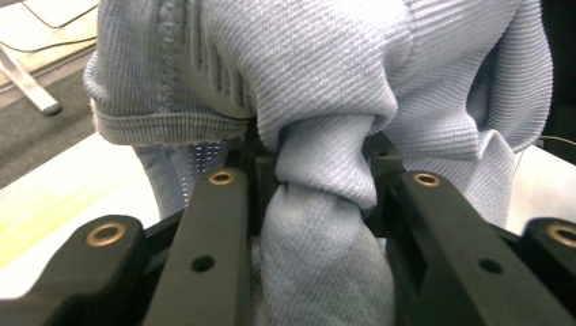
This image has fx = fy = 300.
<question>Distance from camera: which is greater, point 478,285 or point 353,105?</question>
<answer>point 353,105</answer>
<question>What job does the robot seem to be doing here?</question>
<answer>Handling a piece of clothing</answer>
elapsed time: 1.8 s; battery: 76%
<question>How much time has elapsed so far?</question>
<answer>1.8 seconds</answer>
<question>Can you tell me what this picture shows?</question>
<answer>A close-up of a bunched, light blue-grey ribbed fabric between the dark jaws of a gripper, with a pale surface and a dark floor behind it.</answer>
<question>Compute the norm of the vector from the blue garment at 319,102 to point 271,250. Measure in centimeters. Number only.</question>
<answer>4</answer>
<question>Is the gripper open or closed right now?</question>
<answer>It looks closed on the fabric, with the cloth bunched between its jaws.</answer>
